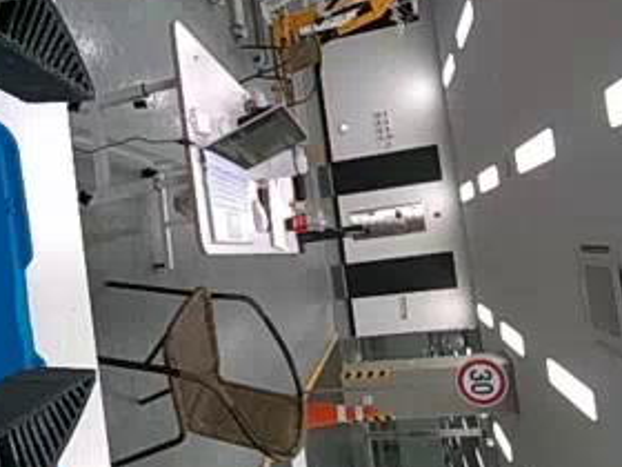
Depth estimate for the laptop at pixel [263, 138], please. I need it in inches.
52.9
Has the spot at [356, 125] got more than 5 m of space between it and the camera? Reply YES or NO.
YES
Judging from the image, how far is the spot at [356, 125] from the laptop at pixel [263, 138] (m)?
7.786
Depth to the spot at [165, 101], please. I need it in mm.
2753
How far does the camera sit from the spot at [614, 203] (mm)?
3741
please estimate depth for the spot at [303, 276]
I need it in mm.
6518
